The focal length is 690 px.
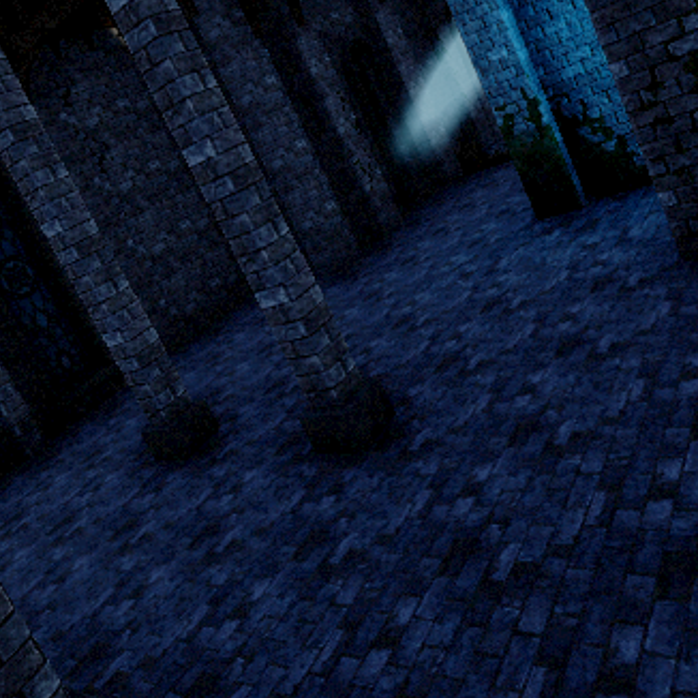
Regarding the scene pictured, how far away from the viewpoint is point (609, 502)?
16.9ft

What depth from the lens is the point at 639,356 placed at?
6.69 metres

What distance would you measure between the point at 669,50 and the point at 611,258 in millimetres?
2883

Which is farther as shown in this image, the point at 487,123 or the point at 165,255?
the point at 487,123

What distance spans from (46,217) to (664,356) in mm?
7162

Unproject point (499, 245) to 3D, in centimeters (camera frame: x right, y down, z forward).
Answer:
(256, -184, 1179)

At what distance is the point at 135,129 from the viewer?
589 inches

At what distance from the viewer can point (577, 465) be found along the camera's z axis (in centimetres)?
567

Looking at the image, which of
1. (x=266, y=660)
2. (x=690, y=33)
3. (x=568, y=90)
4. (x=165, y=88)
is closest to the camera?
(x=266, y=660)

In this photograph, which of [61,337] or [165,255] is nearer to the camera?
[61,337]

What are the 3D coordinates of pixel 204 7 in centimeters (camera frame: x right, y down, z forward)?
(-299, -704, 1311)

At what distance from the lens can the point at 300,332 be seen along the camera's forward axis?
703 cm

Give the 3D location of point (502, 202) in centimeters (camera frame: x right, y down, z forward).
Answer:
(321, -316, 1442)

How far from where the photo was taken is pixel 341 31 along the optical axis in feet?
54.1

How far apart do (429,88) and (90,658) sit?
17376 millimetres

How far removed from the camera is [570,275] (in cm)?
920

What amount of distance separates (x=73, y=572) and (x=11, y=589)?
929 mm

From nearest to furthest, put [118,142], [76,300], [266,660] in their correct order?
[266,660], [76,300], [118,142]

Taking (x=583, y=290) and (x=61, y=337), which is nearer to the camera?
(x=583, y=290)

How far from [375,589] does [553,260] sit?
6186 millimetres

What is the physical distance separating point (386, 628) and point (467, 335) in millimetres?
4584

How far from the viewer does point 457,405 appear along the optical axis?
738 cm

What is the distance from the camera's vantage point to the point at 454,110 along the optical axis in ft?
67.0
